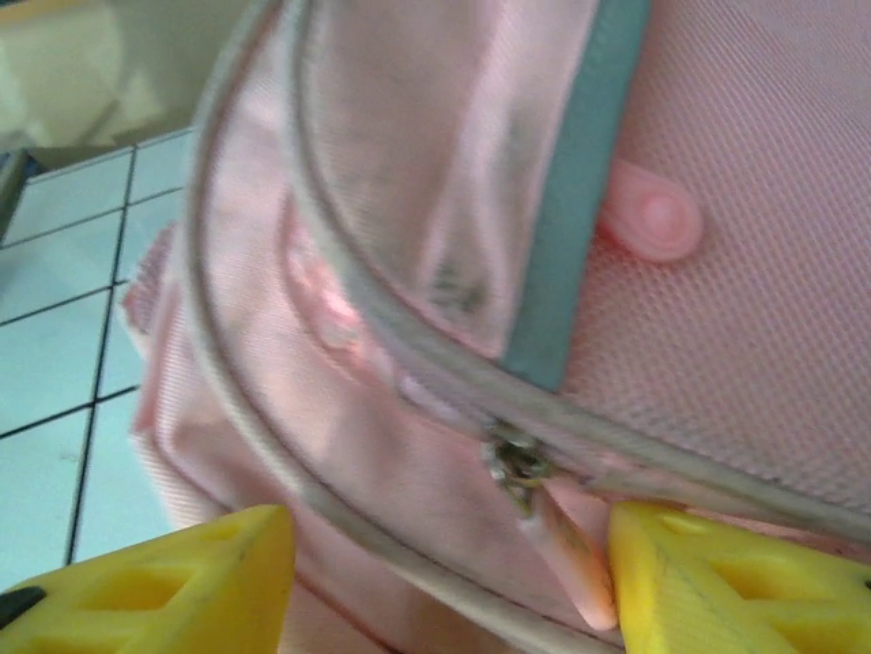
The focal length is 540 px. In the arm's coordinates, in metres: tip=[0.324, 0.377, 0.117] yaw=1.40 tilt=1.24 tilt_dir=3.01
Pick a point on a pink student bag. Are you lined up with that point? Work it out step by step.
Pink student bag: at (515, 266)
Going straight down, the gripper lands at: (447, 531)
Error right in the picture ≈ 0.017 m
Error up in the picture ≈ 0.025 m
Picture right, in the arm's axes = (cos(yaw), sin(yaw)) = (cos(1.40), sin(1.40)) = (0.170, 0.985)
Picture up, in the arm's axes = (-sin(yaw), cos(yaw)) = (-0.985, 0.170)
Move = error right × picture right + error up × picture up = 0.017 × (0.170, 0.985) + 0.025 × (-0.985, 0.170) = (-0.022, 0.021) m
Goal = tip + move = (0.324, 0.377) + (-0.022, 0.021) = (0.302, 0.398) m
Distance to move = √((-0.022)² + 0.021²) = 0.030 m
Lined up (within 0.02 m)? 0.030 ≥ 0.02, so no
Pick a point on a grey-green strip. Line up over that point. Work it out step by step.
Grey-green strip: at (536, 354)
Going straight down, the gripper lands at: (447, 531)
Error right in the picture ≈ 0.018 m
Error up in the picture ≈ 0.013 m
Picture right, in the arm's axes = (cos(yaw), sin(yaw)) = (cos(1.40), sin(1.40)) = (0.170, 0.985)
Picture up, in the arm's axes = (-sin(yaw), cos(yaw)) = (-0.985, 0.170)
Move = error right × picture right + error up × picture up = 0.018 × (0.170, 0.985) + 0.013 × (-0.985, 0.170) = (-0.010, 0.020) m
Goal = tip + move = (0.324, 0.377) + (-0.010, 0.020) = (0.314, 0.397) m
Distance to move = √((-0.010)² + 0.020²) = 0.022 m
Already lined up (within 0.02 m)? 0.022 ≥ 0.02, so no
